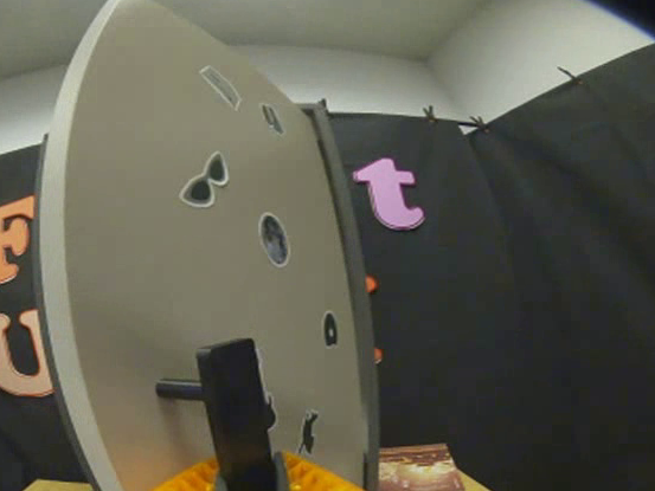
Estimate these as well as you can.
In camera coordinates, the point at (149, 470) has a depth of 3.5 inches.
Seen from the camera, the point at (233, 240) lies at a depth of 7.3 inches.
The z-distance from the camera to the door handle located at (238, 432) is 4.1 inches.
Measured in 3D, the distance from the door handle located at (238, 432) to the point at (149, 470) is 1.5 inches.
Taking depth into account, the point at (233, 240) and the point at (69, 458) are 35.3 inches apart.
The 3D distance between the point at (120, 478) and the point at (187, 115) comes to 7.7 inches.
